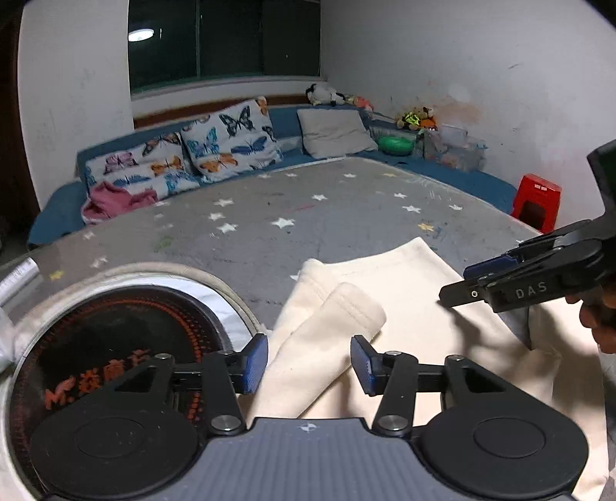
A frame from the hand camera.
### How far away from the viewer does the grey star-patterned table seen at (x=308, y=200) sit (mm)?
Its depth is about 422 mm.

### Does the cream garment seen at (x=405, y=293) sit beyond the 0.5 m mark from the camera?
No.

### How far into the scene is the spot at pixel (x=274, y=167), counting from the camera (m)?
The depth is 1.726 m.

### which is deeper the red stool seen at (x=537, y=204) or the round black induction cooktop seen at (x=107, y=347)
That's the red stool.

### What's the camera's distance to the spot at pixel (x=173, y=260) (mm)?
Roughly 293 mm from the viewpoint.

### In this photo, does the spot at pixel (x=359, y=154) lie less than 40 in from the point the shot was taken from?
No.

